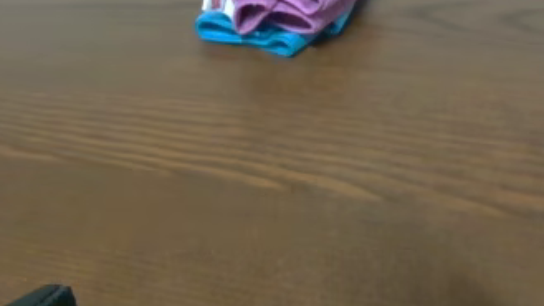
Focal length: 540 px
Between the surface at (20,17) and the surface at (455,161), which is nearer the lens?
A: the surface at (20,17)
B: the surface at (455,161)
B
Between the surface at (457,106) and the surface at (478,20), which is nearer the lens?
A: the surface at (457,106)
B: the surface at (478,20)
A
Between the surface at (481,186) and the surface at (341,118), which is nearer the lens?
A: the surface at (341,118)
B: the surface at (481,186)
B
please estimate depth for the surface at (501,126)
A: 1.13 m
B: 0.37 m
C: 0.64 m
B
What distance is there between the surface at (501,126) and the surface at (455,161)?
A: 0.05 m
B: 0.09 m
A
